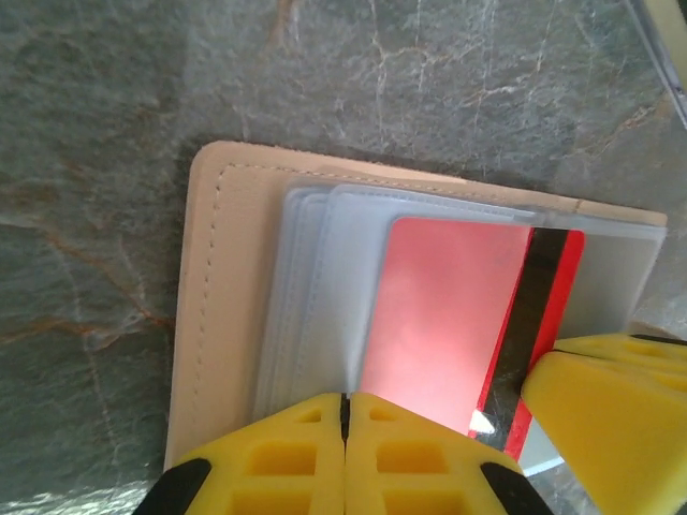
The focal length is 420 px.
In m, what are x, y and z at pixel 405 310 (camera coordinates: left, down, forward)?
(-0.015, 0.012, 0.094)

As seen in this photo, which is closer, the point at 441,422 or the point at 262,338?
the point at 262,338

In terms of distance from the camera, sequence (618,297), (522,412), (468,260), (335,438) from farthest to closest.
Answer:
1. (618,297)
2. (522,412)
3. (468,260)
4. (335,438)

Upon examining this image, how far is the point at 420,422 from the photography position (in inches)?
2.99

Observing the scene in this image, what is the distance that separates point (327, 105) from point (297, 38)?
1.2 centimetres

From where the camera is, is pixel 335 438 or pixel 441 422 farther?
pixel 441 422

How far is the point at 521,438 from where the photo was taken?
0.125 meters

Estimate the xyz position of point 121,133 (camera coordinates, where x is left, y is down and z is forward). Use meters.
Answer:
(0.031, -0.018, 0.060)

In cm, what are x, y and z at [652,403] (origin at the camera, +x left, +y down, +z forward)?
(-6.6, 3.1, 8.8)

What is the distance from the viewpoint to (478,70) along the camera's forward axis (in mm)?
87

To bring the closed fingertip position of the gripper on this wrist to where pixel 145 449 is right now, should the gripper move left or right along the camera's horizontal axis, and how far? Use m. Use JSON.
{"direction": "left", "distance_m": 0.038}

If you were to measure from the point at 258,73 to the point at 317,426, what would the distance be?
60 millimetres

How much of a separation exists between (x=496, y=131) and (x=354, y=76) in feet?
0.130

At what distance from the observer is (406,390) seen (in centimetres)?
10.2

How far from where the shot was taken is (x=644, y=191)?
0.454ft

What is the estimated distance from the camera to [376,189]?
8.2cm

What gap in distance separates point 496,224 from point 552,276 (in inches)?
0.88

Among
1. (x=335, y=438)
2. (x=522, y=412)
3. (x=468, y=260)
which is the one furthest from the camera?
(x=522, y=412)

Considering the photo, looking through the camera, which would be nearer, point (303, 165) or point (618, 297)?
point (303, 165)

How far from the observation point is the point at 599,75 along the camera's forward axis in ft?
0.348

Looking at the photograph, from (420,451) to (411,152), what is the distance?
2.21 inches

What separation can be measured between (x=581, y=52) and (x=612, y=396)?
81mm

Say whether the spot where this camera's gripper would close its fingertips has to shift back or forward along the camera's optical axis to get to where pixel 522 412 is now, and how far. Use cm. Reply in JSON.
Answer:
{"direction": "forward", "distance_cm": 2.6}

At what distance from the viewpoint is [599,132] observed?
114mm

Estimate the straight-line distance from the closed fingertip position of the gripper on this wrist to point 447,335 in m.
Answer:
0.031

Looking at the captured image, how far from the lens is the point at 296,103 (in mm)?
71

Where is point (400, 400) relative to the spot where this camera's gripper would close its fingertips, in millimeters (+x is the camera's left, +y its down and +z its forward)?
(-14, 0, 8)
